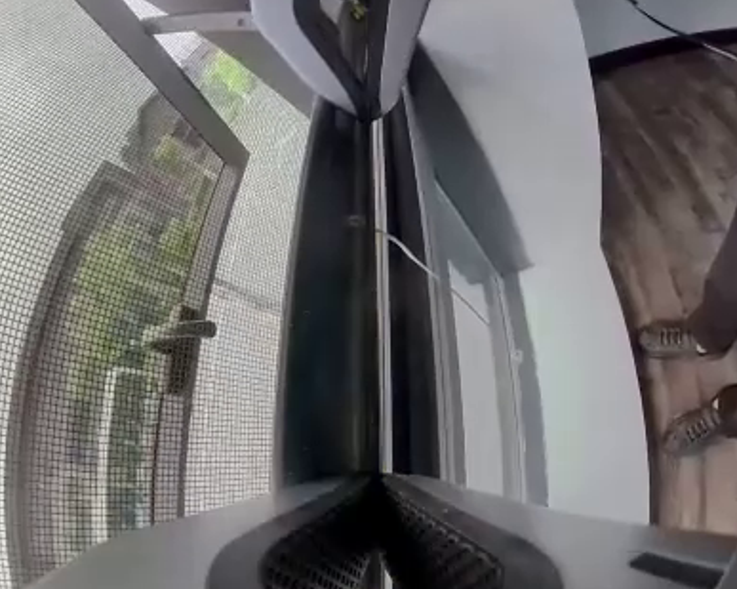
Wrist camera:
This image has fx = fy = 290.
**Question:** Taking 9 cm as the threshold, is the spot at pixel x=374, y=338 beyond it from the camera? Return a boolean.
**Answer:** true

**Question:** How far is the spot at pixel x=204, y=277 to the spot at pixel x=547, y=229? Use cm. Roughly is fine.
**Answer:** Best guess: 87 cm.

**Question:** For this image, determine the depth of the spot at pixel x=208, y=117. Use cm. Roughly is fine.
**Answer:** The spot at pixel x=208, y=117 sits about 43 cm away.

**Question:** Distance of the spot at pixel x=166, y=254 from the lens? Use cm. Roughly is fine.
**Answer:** That's 36 cm.

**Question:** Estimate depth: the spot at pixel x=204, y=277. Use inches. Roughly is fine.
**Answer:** I'd estimate 16 in.

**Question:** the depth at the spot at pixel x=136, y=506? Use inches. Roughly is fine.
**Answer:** The depth is 9 in.

